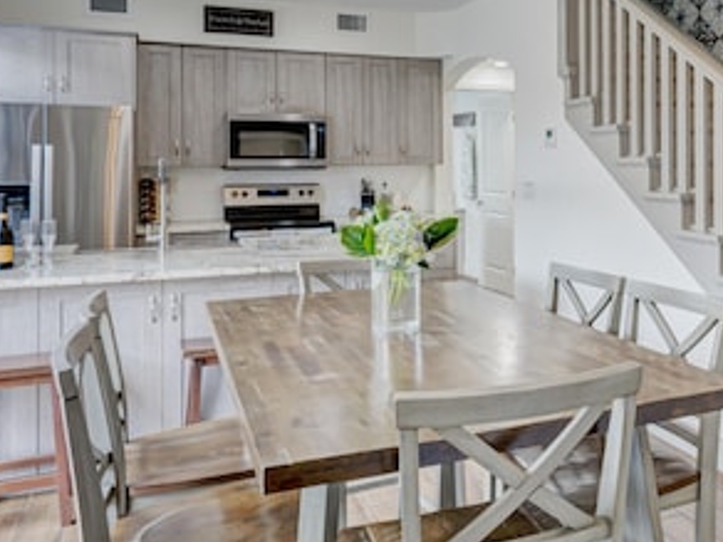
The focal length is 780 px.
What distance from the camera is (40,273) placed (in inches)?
152

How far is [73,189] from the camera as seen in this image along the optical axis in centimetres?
536

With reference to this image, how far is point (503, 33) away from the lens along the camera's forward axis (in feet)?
16.9

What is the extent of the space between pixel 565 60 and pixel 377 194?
2577mm

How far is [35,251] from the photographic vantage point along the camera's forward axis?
4.49 metres

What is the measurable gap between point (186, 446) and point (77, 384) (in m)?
0.71

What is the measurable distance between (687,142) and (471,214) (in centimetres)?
468

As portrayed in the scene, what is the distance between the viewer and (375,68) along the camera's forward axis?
6.26 m

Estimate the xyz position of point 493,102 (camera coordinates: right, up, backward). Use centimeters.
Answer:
(138, 175, -782)

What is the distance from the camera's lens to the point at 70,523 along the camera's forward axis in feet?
11.3

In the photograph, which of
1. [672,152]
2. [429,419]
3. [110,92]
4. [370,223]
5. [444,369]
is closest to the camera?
[429,419]

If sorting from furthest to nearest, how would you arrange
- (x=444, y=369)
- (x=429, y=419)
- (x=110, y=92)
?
(x=110, y=92) > (x=444, y=369) > (x=429, y=419)

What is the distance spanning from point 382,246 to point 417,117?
14.0ft

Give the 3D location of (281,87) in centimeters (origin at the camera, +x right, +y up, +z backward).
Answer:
(-59, 142, -606)

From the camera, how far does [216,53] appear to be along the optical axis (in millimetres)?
5916

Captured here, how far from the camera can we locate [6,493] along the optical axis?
3.58 metres

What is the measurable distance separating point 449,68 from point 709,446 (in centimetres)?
486

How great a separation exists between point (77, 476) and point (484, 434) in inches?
29.9

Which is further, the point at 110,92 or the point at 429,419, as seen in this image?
the point at 110,92

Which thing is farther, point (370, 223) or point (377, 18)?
point (377, 18)

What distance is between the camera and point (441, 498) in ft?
7.47

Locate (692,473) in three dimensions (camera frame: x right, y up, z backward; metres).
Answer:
(0.86, -0.53, -1.95)

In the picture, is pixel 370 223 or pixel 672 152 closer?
pixel 370 223
